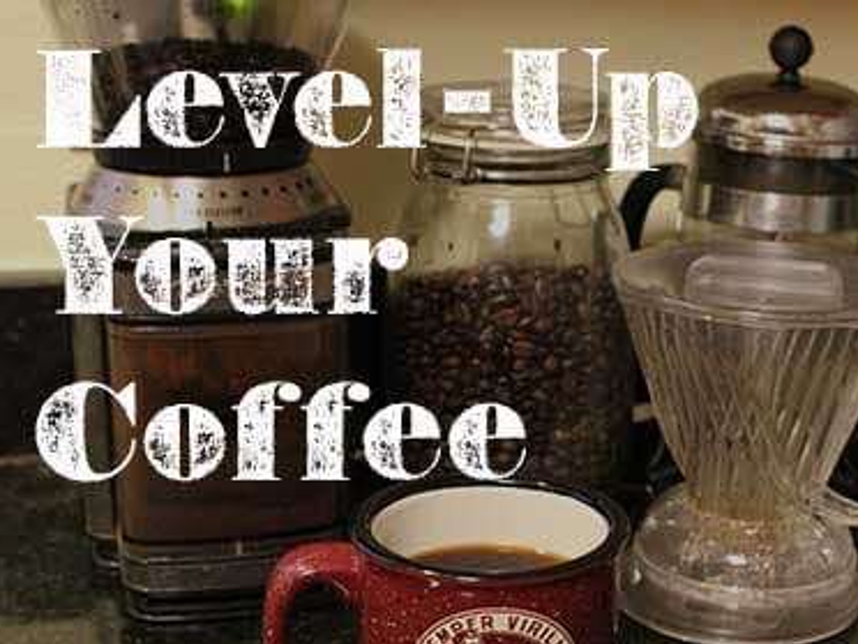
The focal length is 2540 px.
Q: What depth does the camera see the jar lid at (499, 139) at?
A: about 43.2 in
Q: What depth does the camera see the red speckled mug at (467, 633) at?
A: about 36.5 in
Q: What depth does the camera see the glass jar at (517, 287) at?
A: about 43.9 in
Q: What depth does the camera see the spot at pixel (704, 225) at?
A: about 46.3 in
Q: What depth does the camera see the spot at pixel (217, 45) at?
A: about 40.8 in
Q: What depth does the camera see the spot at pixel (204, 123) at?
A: about 40.0 in
